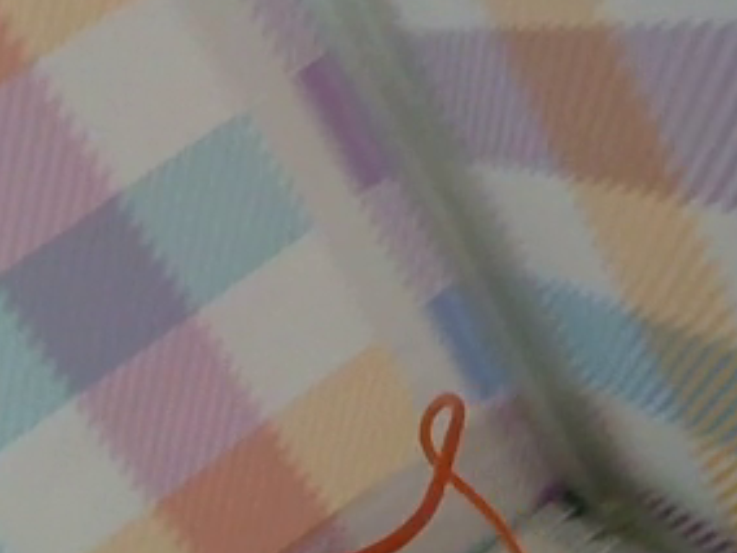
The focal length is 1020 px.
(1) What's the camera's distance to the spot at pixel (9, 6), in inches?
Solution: 20.9 in
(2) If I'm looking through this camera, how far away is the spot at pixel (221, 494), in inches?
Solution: 25.4 in
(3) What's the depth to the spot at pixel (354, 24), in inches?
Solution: 23.1 in
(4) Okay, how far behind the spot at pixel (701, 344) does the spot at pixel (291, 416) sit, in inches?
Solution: 4.8 in
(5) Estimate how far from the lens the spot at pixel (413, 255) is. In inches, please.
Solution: 26.4 in
